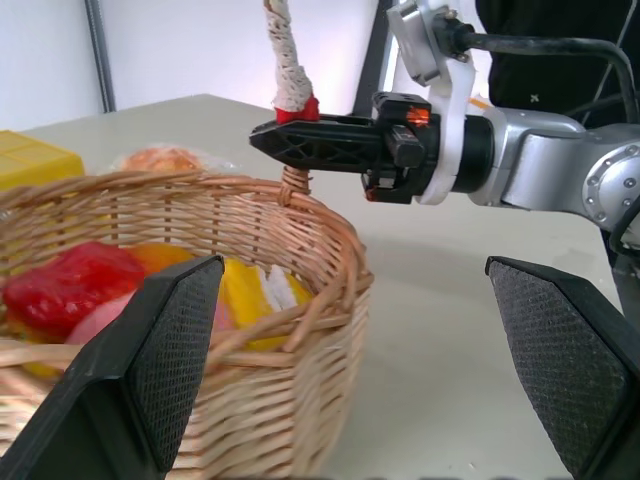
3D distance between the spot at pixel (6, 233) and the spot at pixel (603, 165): 32.5 cm
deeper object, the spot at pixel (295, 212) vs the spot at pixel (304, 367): The spot at pixel (295, 212)
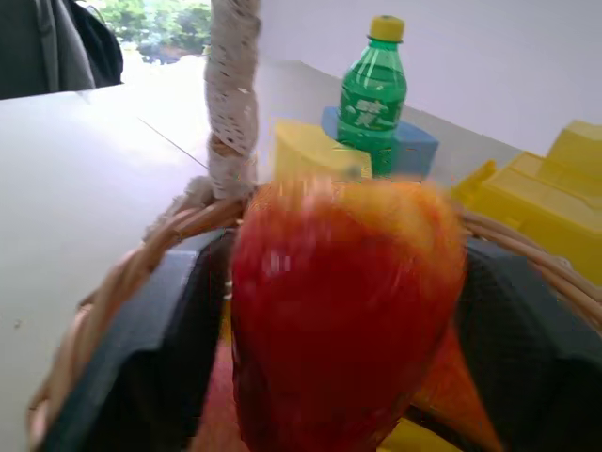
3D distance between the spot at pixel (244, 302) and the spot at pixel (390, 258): 3.0 cm
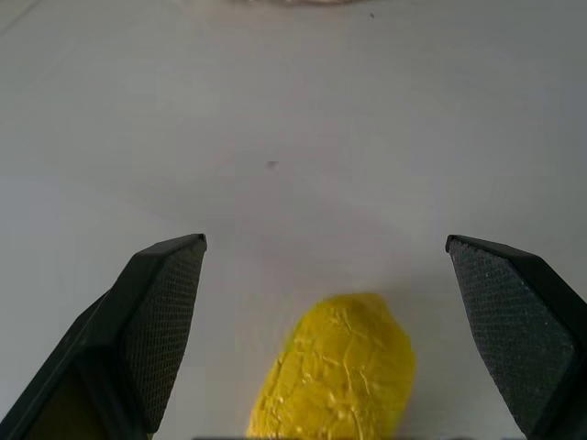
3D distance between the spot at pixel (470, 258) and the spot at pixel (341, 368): 5.0 cm
